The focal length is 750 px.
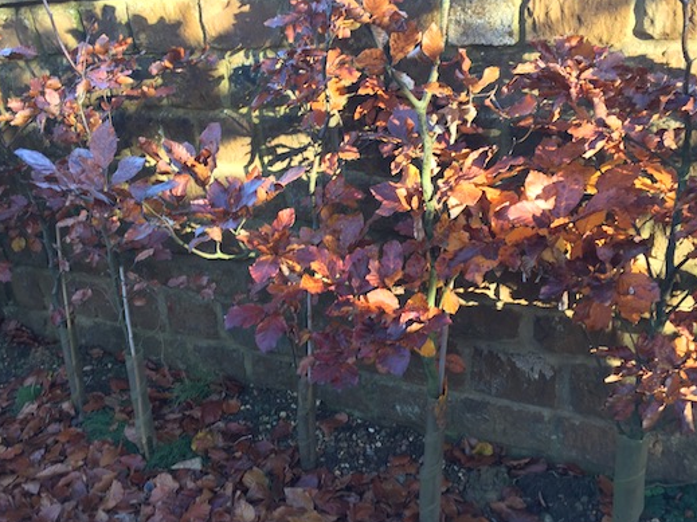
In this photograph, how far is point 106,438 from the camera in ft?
8.71

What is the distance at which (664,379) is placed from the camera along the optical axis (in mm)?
1651

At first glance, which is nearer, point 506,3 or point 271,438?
point 506,3

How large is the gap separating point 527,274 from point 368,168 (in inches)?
34.5

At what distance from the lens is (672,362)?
1636 millimetres

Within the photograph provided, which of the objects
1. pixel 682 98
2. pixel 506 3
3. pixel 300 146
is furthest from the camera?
pixel 300 146

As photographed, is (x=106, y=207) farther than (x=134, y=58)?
No

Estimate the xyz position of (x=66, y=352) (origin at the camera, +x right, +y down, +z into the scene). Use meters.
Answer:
(-1.07, 0.35, 2.79)

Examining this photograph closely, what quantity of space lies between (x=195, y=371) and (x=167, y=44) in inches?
49.7

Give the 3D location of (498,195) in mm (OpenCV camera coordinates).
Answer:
(330, -144, 1653)

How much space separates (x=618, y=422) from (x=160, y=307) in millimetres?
1792

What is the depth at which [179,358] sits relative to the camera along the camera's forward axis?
119 inches

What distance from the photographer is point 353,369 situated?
5.85 ft

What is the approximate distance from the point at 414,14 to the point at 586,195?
2.30 feet

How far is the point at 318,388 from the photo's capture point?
9.02 ft

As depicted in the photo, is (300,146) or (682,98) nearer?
(682,98)

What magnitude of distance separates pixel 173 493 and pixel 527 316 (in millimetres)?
1245

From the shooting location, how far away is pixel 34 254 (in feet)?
10.4

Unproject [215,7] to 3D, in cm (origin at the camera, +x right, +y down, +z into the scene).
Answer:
(-43, -81, 240)

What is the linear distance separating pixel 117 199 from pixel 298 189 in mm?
707

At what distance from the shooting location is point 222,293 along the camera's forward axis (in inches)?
110

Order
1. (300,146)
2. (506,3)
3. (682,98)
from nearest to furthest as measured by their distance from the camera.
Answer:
(682,98) < (506,3) < (300,146)

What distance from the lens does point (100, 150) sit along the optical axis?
5.91 ft
